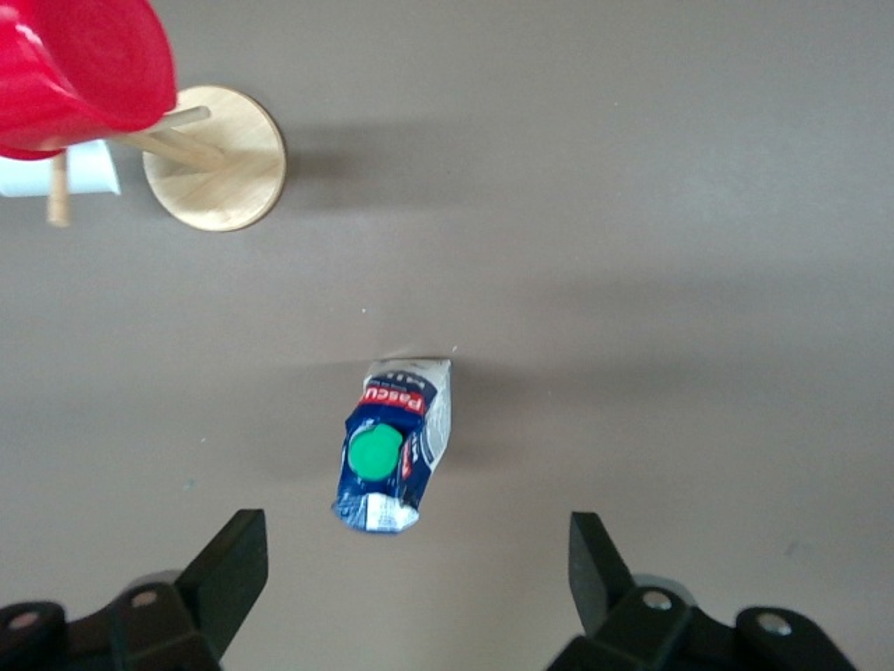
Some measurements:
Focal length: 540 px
The green cap — how wide is it in reality in cm? No need to be exact.

Best guess: 4 cm.

